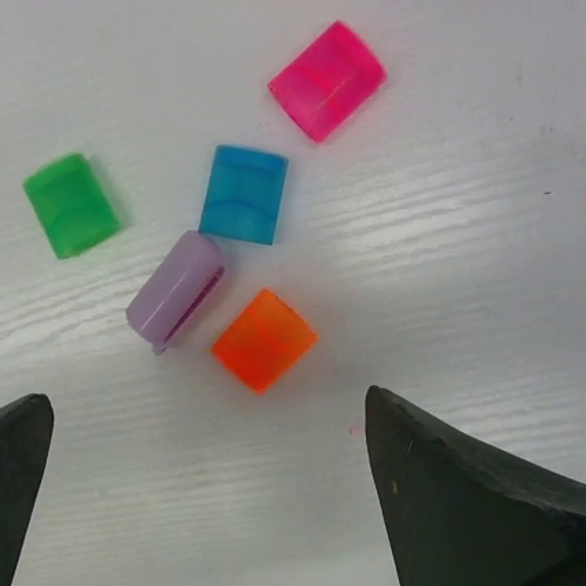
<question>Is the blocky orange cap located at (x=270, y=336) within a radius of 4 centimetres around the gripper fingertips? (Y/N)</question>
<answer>N</answer>
